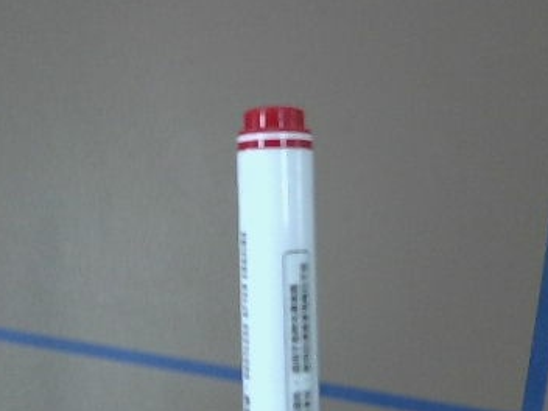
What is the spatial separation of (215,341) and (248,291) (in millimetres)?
289

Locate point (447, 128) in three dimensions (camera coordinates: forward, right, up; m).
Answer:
(0.345, 0.082, 0.037)

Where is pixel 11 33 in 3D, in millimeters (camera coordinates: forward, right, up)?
(380, -142, 93)

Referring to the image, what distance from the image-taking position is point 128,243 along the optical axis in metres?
0.41

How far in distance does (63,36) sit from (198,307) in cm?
16.9

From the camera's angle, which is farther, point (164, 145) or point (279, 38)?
point (164, 145)

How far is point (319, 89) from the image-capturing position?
352mm

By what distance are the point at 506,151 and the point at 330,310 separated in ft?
0.41

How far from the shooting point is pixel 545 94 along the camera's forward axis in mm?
329

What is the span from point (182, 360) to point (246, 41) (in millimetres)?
197

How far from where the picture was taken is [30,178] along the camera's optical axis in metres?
0.41

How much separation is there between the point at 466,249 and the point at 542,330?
0.06 meters

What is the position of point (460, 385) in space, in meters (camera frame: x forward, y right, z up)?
(0.396, 0.099, -0.095)

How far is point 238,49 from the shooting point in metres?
0.35

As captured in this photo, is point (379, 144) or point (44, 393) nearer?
point (379, 144)

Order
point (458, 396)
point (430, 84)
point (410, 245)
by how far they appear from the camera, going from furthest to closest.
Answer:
point (458, 396), point (410, 245), point (430, 84)

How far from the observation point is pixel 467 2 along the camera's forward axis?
0.32 metres

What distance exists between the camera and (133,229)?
0.41 m

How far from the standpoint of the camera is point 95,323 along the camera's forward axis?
1.447 feet

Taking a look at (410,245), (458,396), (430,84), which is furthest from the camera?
(458,396)

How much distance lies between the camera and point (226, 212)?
391 millimetres

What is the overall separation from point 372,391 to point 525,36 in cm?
20.7
